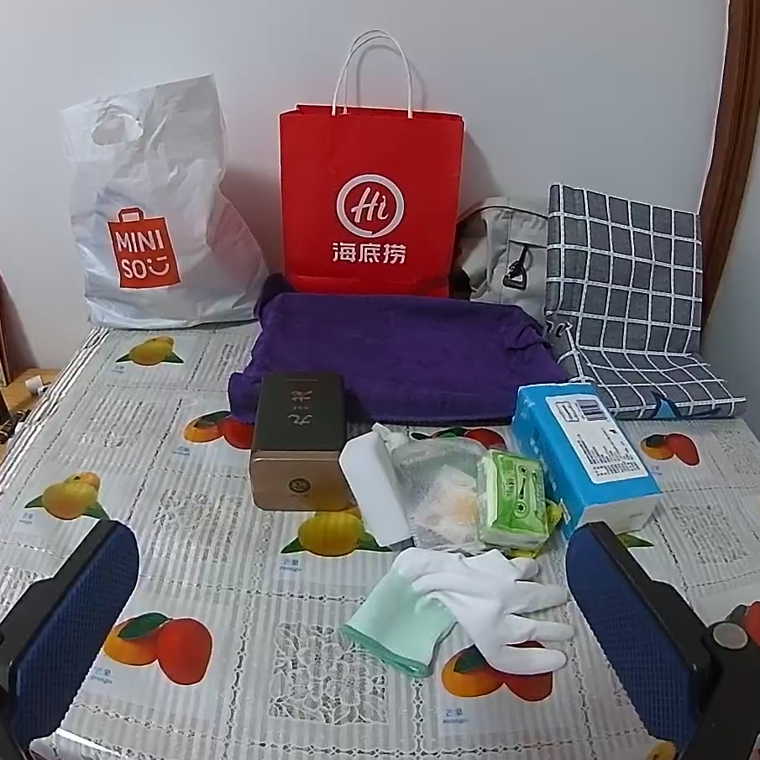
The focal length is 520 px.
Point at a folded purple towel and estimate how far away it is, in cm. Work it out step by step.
Location: (404, 350)
Opposite edges: (249, 358), (557, 360)
Span in the image = sqrt((557 - 249)**2 + (360 - 358)**2) = 308 px
Actual span ~ 36.0 cm
Depth = focal length * actual span / span in the image = 520 * 36.0 / 308 = 60.8 cm
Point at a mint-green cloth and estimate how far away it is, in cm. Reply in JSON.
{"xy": [395, 623], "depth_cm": 34.5}
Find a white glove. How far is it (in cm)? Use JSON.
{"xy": [496, 602], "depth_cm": 32.4}
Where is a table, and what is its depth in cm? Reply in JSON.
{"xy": [211, 711], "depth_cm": 28.3}
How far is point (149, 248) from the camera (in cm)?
56.2
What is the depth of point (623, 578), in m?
0.08
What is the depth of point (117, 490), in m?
0.44
